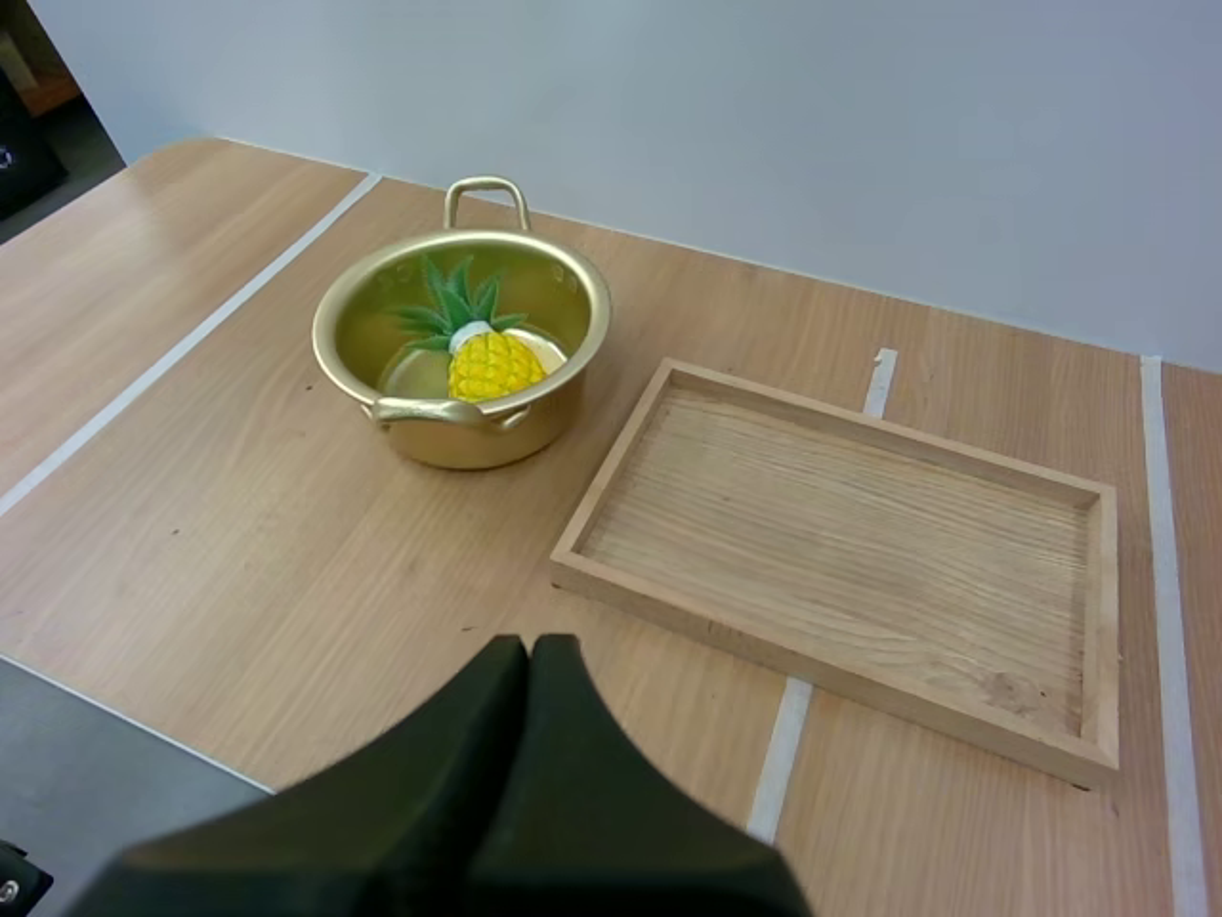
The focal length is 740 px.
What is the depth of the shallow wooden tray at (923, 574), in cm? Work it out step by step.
Physical size ≈ 25.8 cm
Edge pixels: (611, 452), (1115, 644)
Size in pixels = sqrt((1115 - 611)^2 + (644 - 452)^2) = 539 px
Depth = focal length * physical size / size in pixels = 740 * 25.8 / 539 = 35.4 cm
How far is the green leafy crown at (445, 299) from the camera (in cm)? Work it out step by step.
Physical size ≈ 6.8 cm
Edge pixels: (398, 316), (499, 280)
Size in pixels = sqrt((499 - 398)^2 + (316 - 280)^2) = 107 px
Depth = focal length * physical size / size in pixels = 740 * 6.8 / 107 = 47.0 cm
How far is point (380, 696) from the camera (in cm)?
34.7
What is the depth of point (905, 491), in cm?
41.1
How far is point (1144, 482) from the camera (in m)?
0.42
